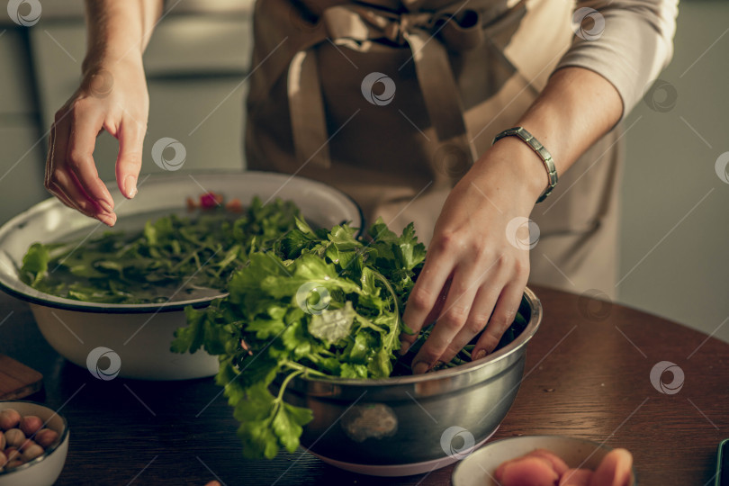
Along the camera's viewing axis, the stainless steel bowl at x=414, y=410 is 0.92 m out.
